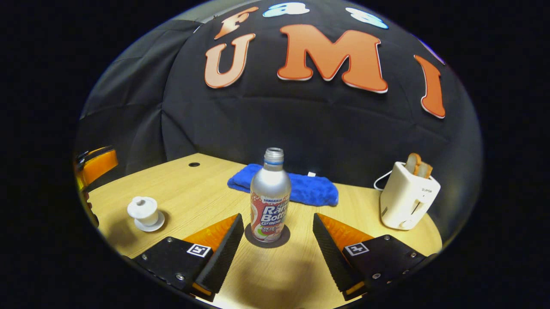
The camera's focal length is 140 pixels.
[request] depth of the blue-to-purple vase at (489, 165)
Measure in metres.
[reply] This image doesn't seem to have a blue-to-purple vase in it.
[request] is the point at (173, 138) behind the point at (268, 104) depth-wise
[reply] Yes.
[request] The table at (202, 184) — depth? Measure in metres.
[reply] 0.396 m from the camera.
